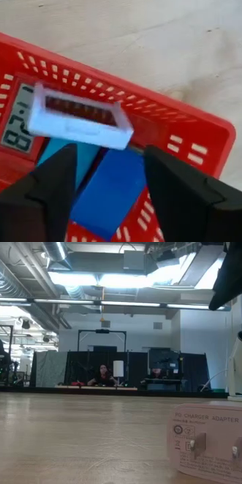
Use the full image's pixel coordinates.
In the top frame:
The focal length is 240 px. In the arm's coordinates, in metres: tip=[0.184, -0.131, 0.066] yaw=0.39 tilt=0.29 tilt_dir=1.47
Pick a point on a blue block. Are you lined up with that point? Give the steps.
Blue block: at (109, 187)
Where the gripper would land: (96, 139)
Error right in the image ≈ 0.010 m
Error up in the image ≈ -0.036 m
Image right, in the arm's axes = (cos(yaw), sin(yaw)) = (cos(0.39), sin(0.39)) = (0.925, 0.380)
Image up, in the arm's axes = (-sin(yaw), cos(yaw)) = (-0.380, 0.925)
Move = error right × image right + error up × image up = 0.010 × (0.925, 0.380) + (-0.036) × (-0.380, 0.925) = (0.023, -0.029) m
New position = tip + move = (0.184, -0.131) + (0.023, -0.029) = (0.207, -0.160) m
Distance to move = √(0.023² + (-0.029)²) = 0.037 m
Lined up (within 0.02 m)? 0.037 ≥ 0.02, so no
